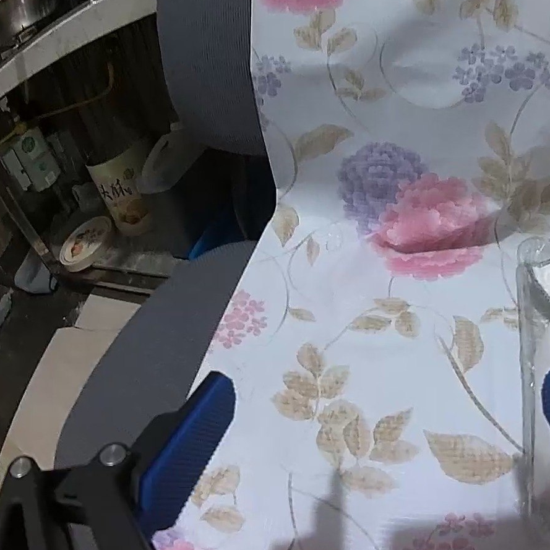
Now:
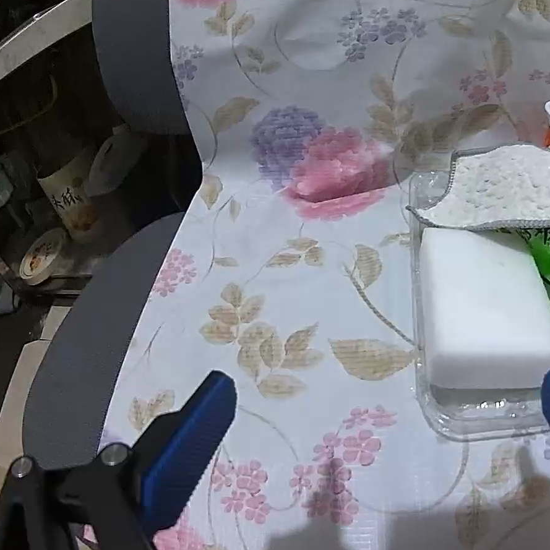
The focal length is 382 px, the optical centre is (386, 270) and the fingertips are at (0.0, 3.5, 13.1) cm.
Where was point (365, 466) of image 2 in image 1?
out of view
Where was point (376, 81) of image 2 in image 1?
[492, 129]
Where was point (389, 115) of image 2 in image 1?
[502, 170]
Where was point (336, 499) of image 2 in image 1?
out of view
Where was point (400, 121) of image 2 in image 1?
[513, 179]
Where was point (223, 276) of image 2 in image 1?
[298, 333]
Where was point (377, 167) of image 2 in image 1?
[480, 224]
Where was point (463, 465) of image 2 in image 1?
out of view
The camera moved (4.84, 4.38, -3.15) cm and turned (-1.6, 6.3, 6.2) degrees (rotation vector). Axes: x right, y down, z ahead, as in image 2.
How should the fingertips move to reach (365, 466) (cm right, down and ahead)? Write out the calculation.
Same point in image 1: out of view, so can't triangulate
Depth ~ 19.2 cm
Right of the camera ~ -1.2 cm
Down from the camera ~ 10.9 cm
Offset = (right, down, depth) - fingertips = (-1.2, 10.9, 19.2) - (0.0, 3.5, 13.1) = (-1.2, 7.4, 6.1) cm
Would the fingertips close on that exact spot? no
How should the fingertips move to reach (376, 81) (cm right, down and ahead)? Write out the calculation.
Same point in image 1: (492, 129)
Lens distortion: too large to triangulate
Depth ~ 30.8 cm
Right of the camera ~ -0.9 cm
Down from the camera ~ -16.7 cm
Offset = (right, down, depth) - fingertips = (-0.9, -16.7, 30.8) - (0.0, 3.5, 13.1) = (-0.9, -20.2, 17.7) cm
Would the fingertips close on that exact spot? no
